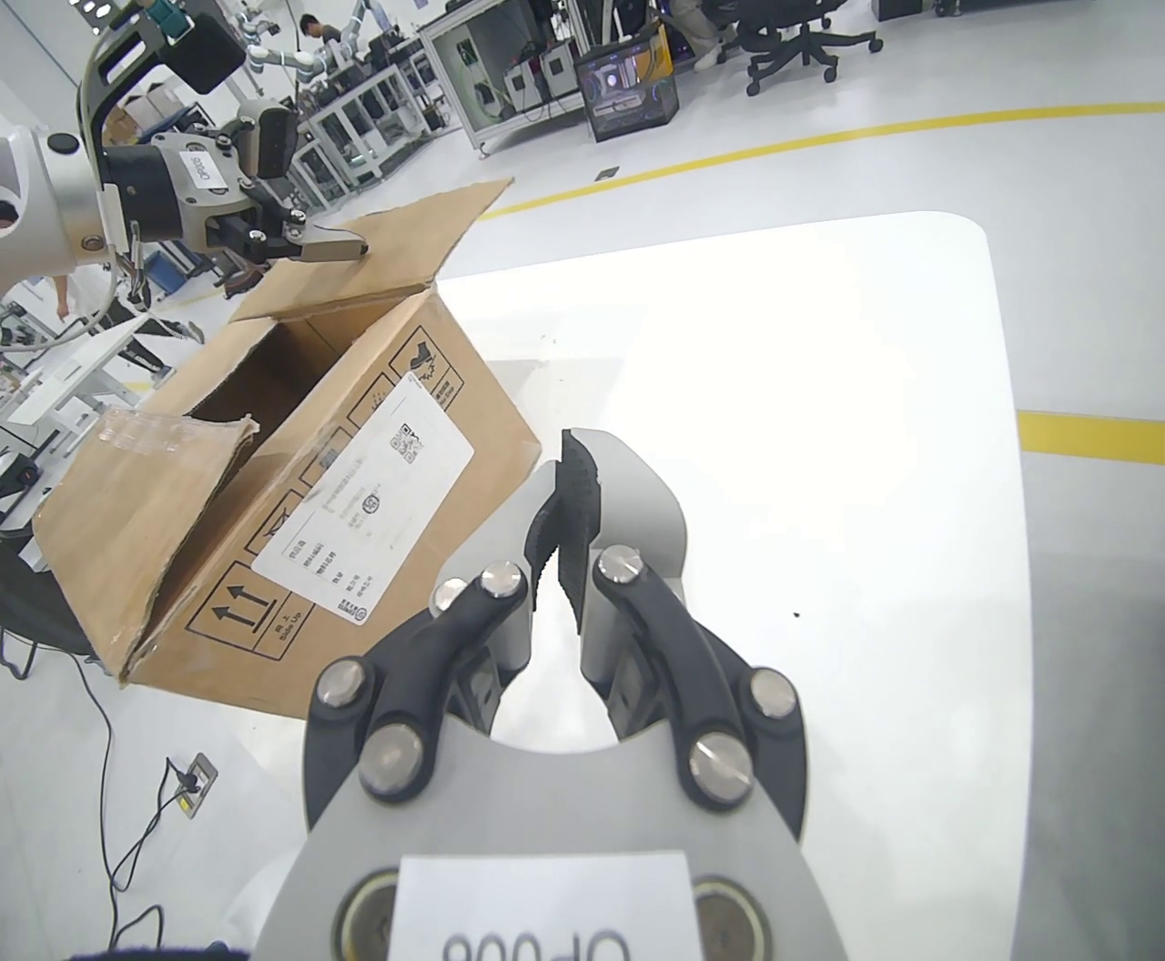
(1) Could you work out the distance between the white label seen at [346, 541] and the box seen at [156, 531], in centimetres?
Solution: Around 8.2cm.
